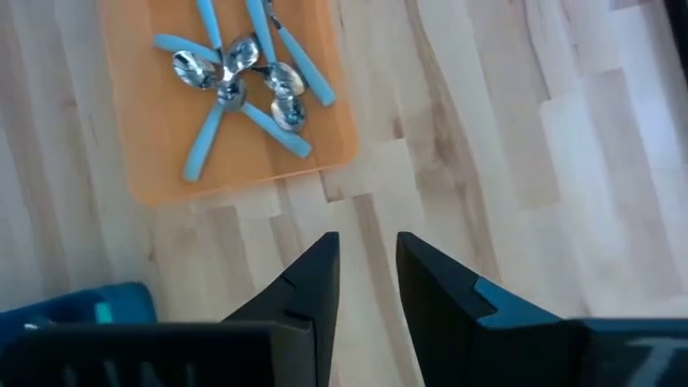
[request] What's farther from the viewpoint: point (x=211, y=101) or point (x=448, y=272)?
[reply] Point (x=211, y=101).
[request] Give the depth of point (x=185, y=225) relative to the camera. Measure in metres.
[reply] 0.342 meters.
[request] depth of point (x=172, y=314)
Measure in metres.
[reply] 0.340 meters.
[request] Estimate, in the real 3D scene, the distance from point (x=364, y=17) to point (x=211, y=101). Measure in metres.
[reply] 0.173 meters.
